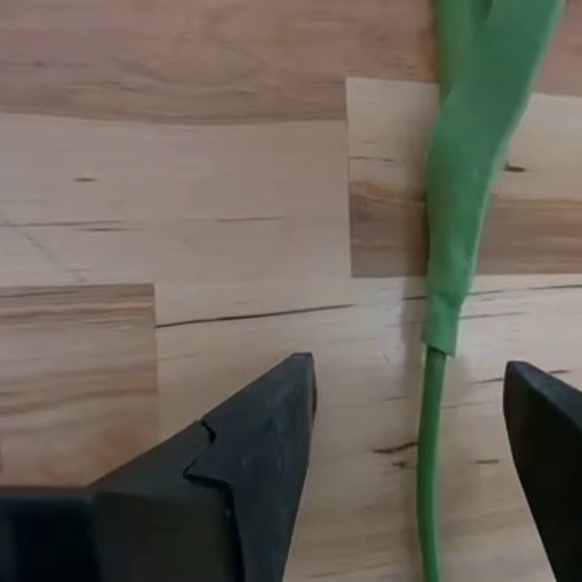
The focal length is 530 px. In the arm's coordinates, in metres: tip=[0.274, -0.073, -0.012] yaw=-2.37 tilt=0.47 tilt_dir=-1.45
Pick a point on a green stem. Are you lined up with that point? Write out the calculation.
Green stem: pixel (432, 469)
Spot straight below the gripper: (415, 386)
Offset right in the picture ≈ 0.000 m
Offset up in the picture ≈ -0.016 m
Picture right, in the arm's axes = (cos(yaw), sin(yaw)) = (cos(-2.37), sin(-2.37)) = (-0.717, -0.697)
Picture up, in the arm's axes = (-sin(yaw), cos(yaw)) = (0.697, -0.717)
Move = offset right × picture right + offset up × picture up = 0.000 × (-0.717, -0.697) + (-0.016) × (0.697, -0.717) = (-0.011, 0.011) m
Target = tip + move = (0.274, -0.073) + (-0.011, 0.011) = (0.263, -0.062) m
Distance to move = √((-0.011)² + 0.011²) = 0.016 m
Lined up (within 0.02 m)? 0.016 < 0.02, so yes
